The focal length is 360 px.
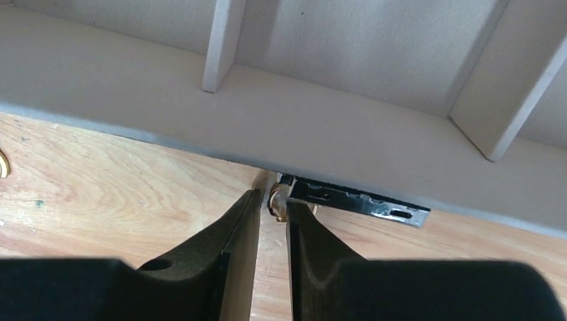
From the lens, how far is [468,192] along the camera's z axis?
79mm

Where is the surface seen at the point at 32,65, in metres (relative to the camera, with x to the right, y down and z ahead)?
(-0.055, -0.021, 0.077)

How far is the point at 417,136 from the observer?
101mm

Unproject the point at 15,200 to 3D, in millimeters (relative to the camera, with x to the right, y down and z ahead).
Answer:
(-118, 18, 157)

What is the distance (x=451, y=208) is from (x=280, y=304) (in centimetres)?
13.6

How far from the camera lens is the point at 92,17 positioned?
11.1 centimetres

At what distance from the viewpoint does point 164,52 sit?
109 mm

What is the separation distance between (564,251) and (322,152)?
155 millimetres

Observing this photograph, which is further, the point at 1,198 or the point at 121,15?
the point at 1,198

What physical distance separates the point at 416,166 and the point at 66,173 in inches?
5.44

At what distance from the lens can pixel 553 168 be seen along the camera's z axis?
0.107m

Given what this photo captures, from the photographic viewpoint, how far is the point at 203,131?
0.236ft

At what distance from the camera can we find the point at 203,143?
2.67 inches

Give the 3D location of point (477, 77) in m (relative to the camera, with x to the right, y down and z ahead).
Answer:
(0.062, -0.026, 0.112)

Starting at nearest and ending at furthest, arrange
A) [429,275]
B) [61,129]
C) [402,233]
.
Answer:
[429,275], [61,129], [402,233]

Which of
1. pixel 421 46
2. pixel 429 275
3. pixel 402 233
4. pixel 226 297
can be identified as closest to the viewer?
pixel 429 275

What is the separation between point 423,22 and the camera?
0.109 metres

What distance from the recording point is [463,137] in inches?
4.38

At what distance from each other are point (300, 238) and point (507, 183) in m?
0.053

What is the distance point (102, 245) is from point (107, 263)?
0.507ft

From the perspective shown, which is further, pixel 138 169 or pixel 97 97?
pixel 138 169

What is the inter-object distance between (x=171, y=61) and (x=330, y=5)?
50 mm
